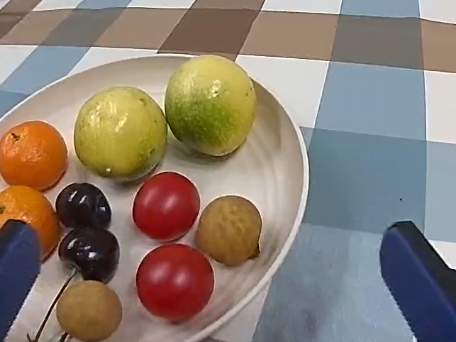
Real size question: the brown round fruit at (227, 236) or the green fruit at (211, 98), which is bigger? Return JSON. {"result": "green fruit"}
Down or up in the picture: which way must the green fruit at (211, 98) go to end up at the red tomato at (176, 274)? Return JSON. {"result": "down"}
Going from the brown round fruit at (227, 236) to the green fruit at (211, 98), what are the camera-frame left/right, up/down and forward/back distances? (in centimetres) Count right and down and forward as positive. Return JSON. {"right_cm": -0.7, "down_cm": -6.4, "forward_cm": 4.2}
